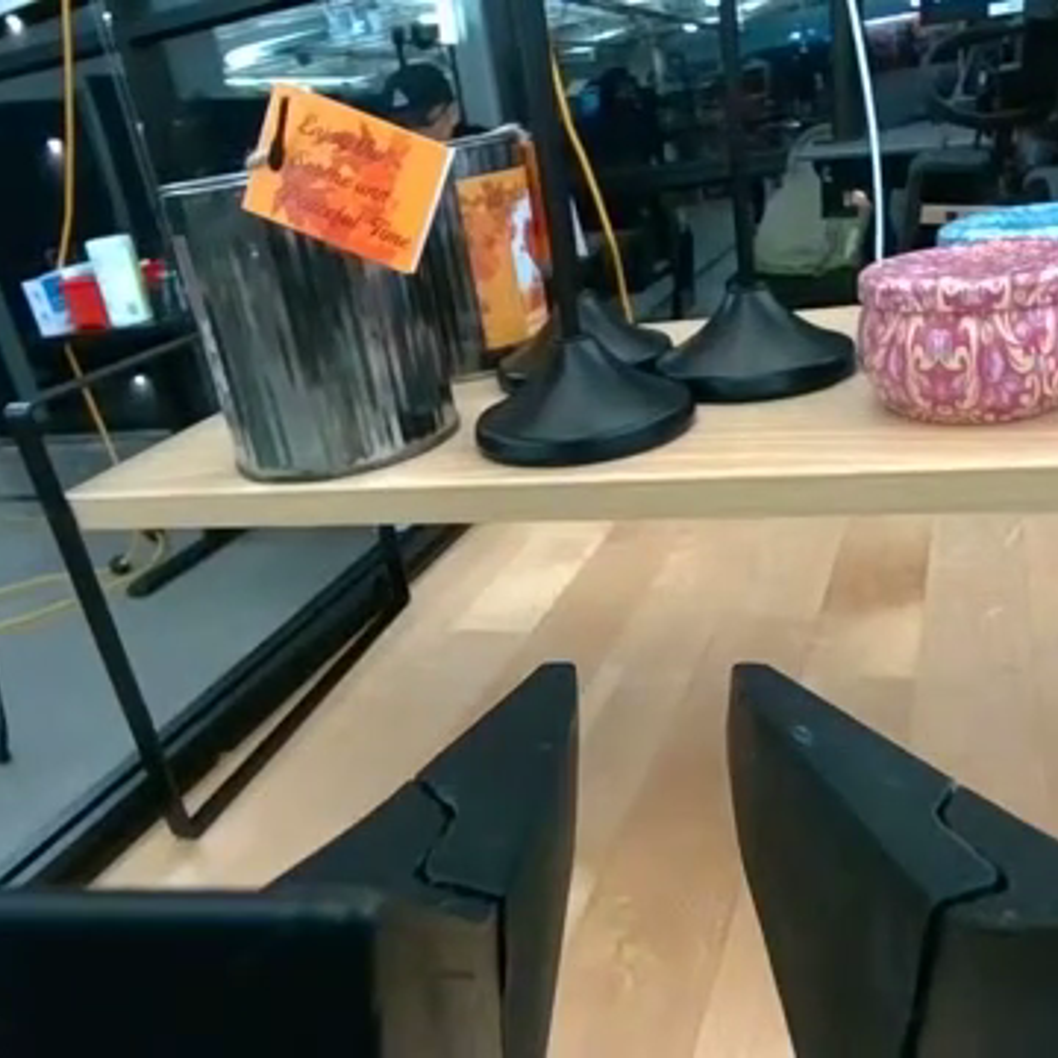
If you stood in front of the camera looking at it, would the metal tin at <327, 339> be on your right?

yes

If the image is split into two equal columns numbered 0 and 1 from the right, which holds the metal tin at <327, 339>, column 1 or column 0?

column 1

